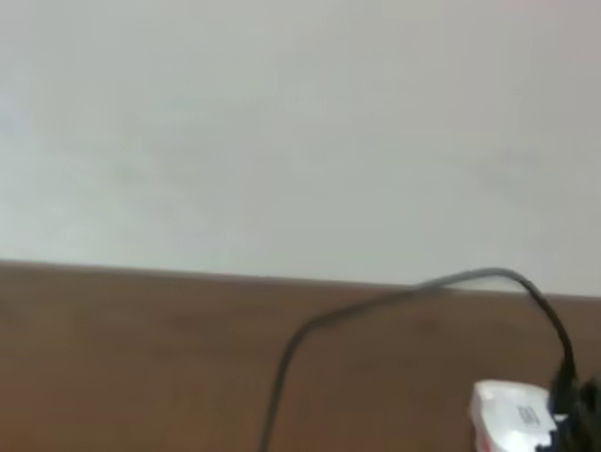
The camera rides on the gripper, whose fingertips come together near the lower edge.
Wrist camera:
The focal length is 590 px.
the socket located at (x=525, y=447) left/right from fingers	15cm right.
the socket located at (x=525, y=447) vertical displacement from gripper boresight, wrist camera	18cm down.
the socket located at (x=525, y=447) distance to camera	34cm.
